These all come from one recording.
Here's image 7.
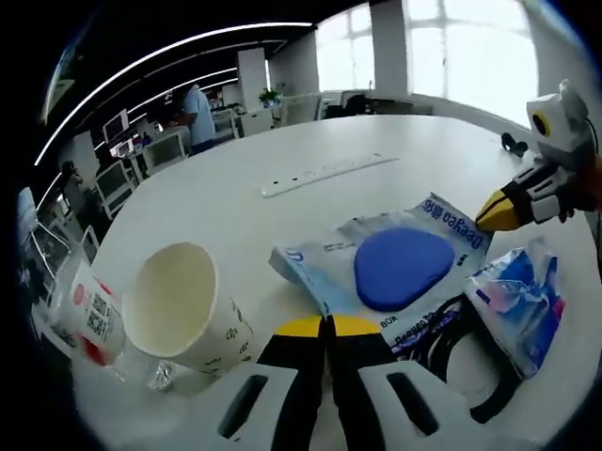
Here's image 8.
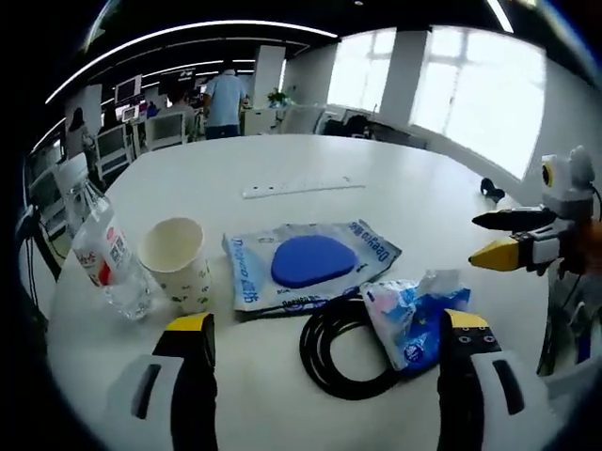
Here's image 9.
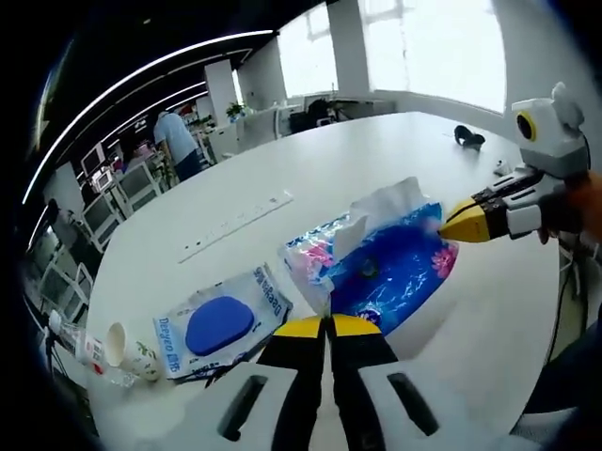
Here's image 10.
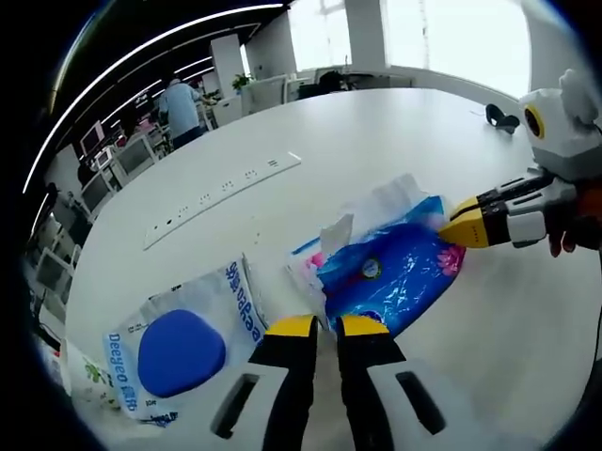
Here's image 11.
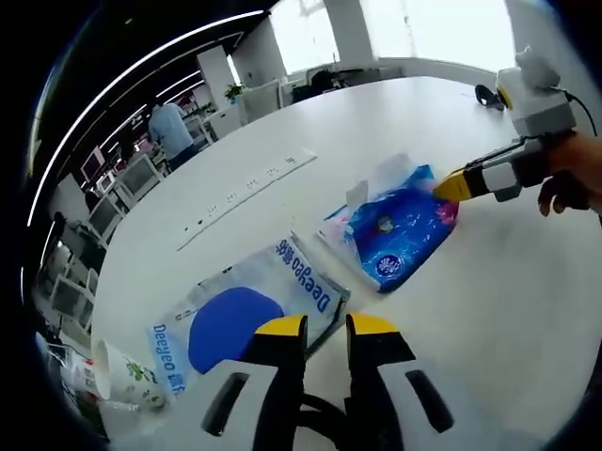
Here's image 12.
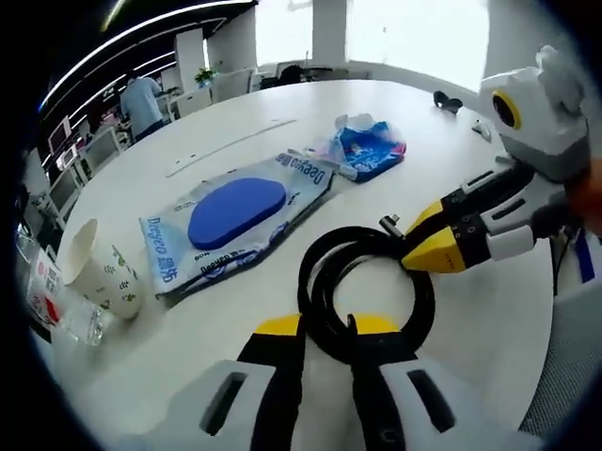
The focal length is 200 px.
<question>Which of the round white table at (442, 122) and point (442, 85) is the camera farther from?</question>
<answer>Point (442, 85)</answer>
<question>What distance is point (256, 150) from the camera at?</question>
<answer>29.2 cm</answer>
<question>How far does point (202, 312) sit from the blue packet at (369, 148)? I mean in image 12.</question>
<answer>28.5 cm</answer>
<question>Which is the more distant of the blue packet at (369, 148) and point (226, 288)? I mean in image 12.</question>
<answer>The blue packet at (369, 148)</answer>
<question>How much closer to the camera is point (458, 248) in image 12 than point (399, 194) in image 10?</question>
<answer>5.6 cm</answer>
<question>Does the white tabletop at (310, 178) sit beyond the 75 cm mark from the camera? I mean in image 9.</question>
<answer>No</answer>
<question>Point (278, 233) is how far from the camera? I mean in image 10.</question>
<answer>20.3 cm</answer>
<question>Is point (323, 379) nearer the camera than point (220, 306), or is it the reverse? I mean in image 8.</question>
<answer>Point (323, 379)</answer>
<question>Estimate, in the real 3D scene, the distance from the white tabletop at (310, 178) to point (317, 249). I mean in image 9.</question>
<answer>40.4 cm</answer>
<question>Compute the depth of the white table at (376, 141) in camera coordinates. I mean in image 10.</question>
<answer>33.4 cm</answer>
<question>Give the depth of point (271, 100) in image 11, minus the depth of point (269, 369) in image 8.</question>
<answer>125.3 cm</answer>
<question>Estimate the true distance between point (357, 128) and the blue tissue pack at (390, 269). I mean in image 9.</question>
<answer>95.6 cm</answer>
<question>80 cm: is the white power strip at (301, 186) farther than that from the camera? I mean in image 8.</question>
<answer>No</answer>
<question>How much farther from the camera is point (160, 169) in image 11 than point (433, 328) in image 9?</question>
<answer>147.3 cm</answer>
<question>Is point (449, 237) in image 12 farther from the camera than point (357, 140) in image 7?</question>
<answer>No</answer>
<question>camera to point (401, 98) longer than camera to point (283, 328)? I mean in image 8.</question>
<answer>Yes</answer>
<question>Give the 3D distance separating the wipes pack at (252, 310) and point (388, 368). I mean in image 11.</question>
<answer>13.4 cm</answer>
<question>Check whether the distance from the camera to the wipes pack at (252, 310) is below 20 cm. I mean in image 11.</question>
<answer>Yes</answer>
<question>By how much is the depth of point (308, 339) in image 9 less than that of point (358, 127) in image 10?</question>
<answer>31.4 cm</answer>
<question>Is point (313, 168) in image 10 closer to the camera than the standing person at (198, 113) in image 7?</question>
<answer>Yes</answer>
